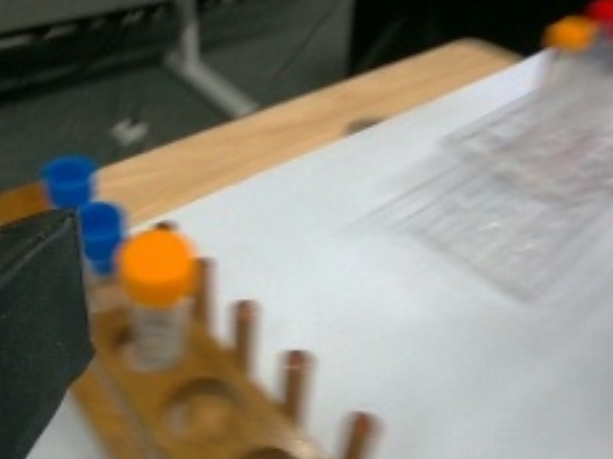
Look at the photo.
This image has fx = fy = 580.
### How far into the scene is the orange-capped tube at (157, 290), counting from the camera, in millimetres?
Roughly 155 mm.

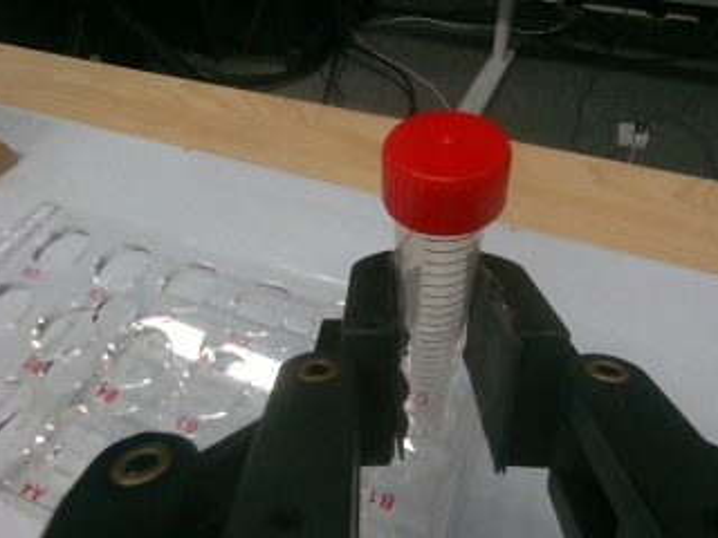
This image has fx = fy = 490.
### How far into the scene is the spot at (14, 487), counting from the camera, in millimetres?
Roughly 113 mm.

